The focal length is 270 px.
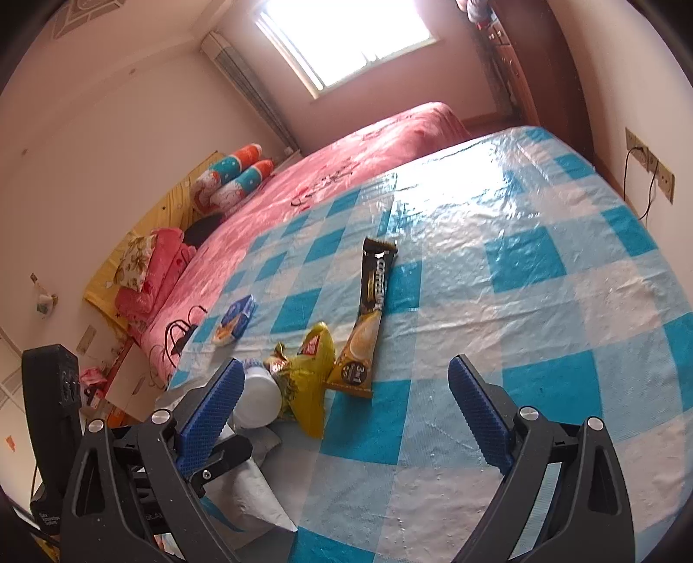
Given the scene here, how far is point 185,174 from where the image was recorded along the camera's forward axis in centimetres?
205.9

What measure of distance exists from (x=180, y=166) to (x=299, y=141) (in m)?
1.39

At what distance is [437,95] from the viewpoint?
1831 millimetres

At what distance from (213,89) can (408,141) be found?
9.245ft

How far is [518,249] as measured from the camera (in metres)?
0.17

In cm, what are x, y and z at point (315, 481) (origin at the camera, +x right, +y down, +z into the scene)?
(-2.1, 12.5, 13.8)

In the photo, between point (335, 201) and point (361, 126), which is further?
point (361, 126)

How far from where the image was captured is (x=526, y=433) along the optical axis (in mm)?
57

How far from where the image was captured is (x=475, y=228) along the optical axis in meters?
0.21

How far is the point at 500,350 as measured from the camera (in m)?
0.14

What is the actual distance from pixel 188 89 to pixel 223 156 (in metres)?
1.01

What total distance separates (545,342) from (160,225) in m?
2.51

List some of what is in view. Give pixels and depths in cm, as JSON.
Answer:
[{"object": "blue snack pack", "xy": [236, 320], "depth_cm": 32.7}, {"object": "white container", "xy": [257, 400], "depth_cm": 16.5}, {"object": "black-and-gold coffee sachet", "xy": [372, 312], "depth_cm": 20.0}, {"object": "crumpled yellow wrapper", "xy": [302, 376], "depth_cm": 16.6}]

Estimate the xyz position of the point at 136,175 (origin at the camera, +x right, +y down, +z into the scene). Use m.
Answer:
(-1.910, -1.002, 1.676)

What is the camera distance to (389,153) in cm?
80.7

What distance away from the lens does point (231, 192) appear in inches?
74.77

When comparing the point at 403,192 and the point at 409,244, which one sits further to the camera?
the point at 403,192

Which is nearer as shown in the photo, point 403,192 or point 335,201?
point 403,192
